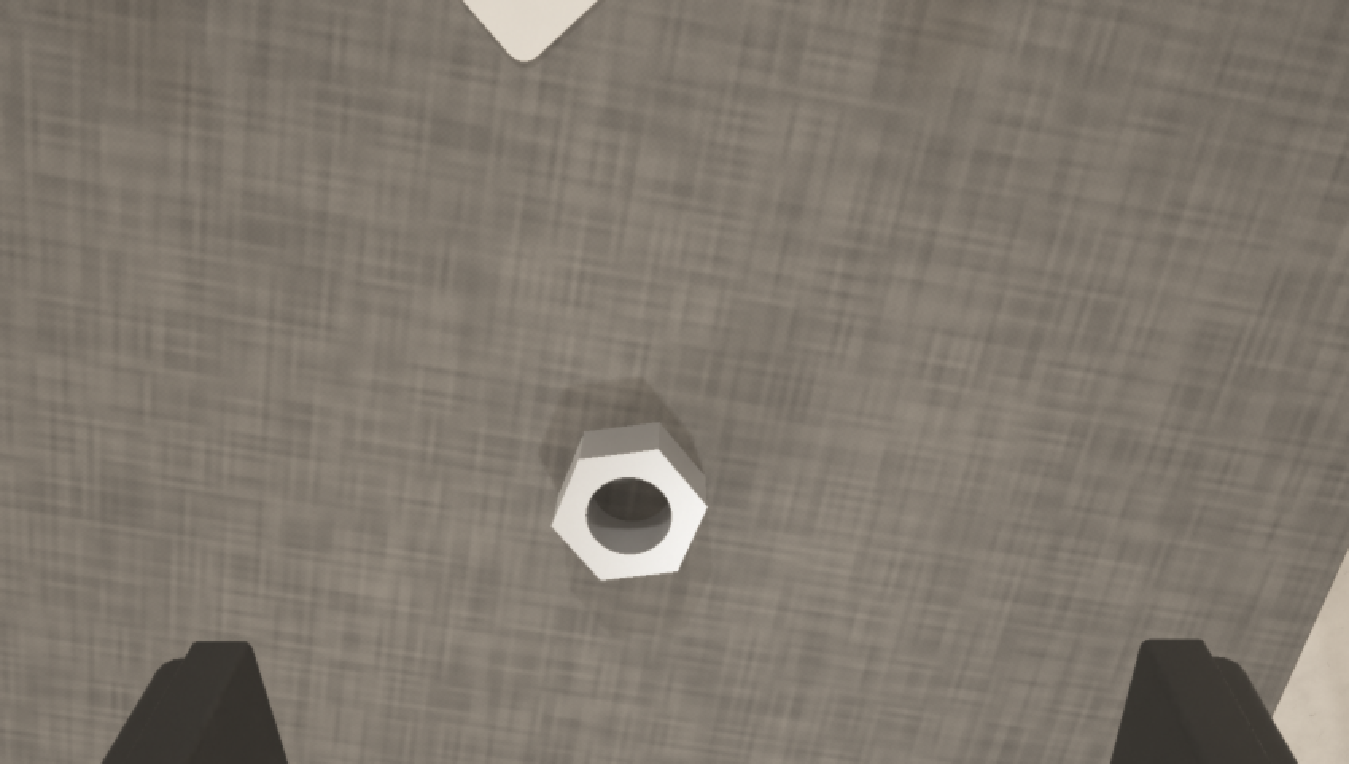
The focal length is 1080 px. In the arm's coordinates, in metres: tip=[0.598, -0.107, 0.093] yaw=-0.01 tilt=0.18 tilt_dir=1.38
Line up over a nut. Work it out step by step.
Nut: pixel (619, 537)
Going straight down, the gripper lands at: (684, 418)
Gap right in the picture ≈ -0.014 m
Gap up in the picture ≈ -0.022 m
Picture right, in the arm's axes = (cos(yaw), sin(yaw)) = (cos(-0.01), sin(-0.01)) = (1.000, -0.010)
Picture up, in the arm's axes = (-sin(yaw), cos(yaw)) = (0.010, 1.000)
Move = gap right · picture right + gap up · picture up = -0.014 · (1.000, -0.010) + (-0.022) · (0.010, 1.000) = (-0.014, -0.022) m
Goal = tip + move = (0.598, -0.107) + (-0.014, -0.022) = (0.584, -0.129) m
Length of the move = √((-0.014)² + (-0.022)²) = 0.026 m
Already lined up (within 0.02 m)? 0.026 ≥ 0.02, so no
